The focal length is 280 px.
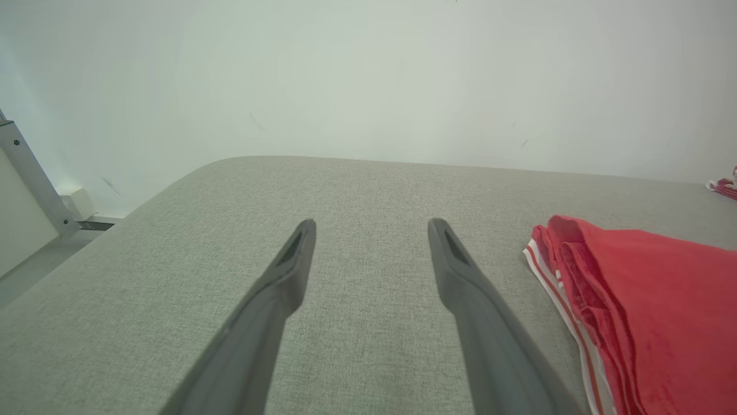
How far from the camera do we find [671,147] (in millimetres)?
581

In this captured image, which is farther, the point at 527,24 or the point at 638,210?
the point at 527,24

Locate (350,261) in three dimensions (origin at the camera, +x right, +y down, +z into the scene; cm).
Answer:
(-1.6, 5.7, 25.9)

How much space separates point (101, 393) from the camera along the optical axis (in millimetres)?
168

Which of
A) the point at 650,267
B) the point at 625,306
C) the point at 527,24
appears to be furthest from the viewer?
the point at 527,24

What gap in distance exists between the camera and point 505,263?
0.839ft

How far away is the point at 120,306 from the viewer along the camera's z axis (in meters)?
0.22

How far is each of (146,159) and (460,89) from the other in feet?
2.56

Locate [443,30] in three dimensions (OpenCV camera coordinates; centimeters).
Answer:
(14.2, -31.8, 51.8)

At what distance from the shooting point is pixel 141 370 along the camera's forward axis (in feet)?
0.59

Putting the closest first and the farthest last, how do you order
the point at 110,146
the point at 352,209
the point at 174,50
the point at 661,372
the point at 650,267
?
the point at 661,372
the point at 650,267
the point at 352,209
the point at 174,50
the point at 110,146

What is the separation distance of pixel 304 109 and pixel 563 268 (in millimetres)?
554

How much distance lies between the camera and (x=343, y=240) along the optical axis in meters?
0.28

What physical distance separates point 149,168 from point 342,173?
23.96 inches

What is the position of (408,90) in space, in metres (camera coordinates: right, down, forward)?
(0.084, -0.227, 0.576)

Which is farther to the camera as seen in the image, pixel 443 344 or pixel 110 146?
pixel 110 146

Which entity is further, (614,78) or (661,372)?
(614,78)

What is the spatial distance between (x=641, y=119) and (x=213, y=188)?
826 millimetres

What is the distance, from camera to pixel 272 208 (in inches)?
13.27

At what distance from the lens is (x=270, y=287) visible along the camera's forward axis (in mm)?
76

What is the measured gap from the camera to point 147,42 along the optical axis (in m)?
0.57

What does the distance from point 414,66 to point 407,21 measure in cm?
8.0

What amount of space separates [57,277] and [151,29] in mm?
543
